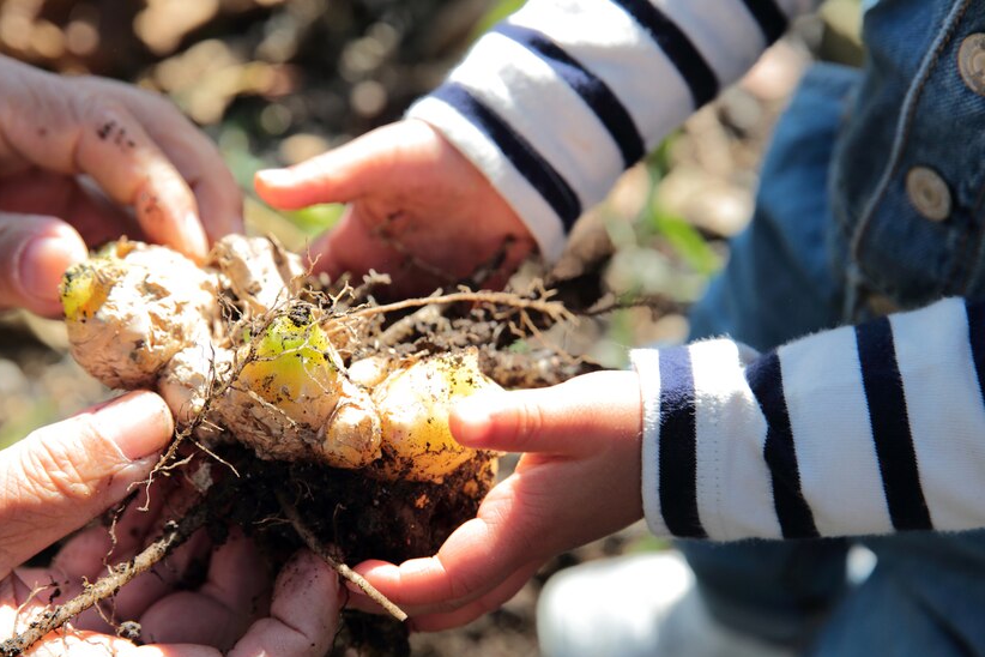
What's the range from the camera to the white shoe at (646, 638)? 450 millimetres
What's the range from the camera to the ginger root at (263, 361)? 281 millimetres
What's the range from the camera to pixel (386, 457)? 297 millimetres
What's the range from the camera to pixel (22, 594)? 287 millimetres
